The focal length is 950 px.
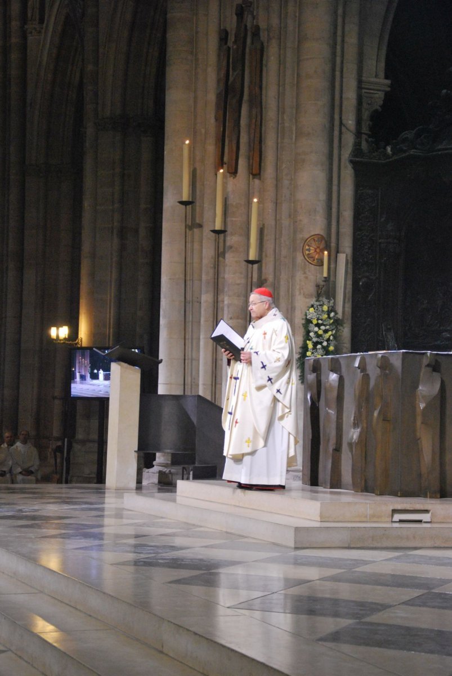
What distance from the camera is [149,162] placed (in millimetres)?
19719

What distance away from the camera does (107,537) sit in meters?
6.68

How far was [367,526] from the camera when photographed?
644 cm

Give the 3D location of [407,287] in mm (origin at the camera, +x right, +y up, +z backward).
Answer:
(2612, 724, -13664)

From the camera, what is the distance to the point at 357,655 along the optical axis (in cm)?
344

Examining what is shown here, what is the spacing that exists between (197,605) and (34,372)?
1930 centimetres

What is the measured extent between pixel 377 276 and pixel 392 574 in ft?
28.4

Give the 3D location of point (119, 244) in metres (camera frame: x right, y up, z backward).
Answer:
(-2.19, 1.91, -19.52)

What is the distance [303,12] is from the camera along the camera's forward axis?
13.0 meters

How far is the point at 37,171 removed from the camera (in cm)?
2342

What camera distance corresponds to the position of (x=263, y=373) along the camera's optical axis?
7.56m

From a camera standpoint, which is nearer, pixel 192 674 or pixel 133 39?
pixel 192 674

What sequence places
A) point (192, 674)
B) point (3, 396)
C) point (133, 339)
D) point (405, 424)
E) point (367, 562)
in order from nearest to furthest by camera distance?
point (192, 674) < point (367, 562) < point (405, 424) < point (133, 339) < point (3, 396)

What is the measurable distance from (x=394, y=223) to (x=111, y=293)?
7.41 m

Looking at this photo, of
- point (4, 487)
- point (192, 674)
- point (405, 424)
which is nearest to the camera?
point (192, 674)

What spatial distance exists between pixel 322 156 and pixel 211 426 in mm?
4131

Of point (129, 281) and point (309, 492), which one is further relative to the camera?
point (129, 281)

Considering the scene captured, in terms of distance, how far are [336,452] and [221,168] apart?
6.13m

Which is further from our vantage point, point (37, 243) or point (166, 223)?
point (37, 243)

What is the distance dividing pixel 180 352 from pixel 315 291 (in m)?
2.10

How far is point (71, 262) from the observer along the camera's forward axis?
23500 millimetres

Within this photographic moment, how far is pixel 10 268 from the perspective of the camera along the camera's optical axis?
77.7 feet

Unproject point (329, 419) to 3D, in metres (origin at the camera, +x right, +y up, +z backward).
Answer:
(0.89, -0.70, -8.14)
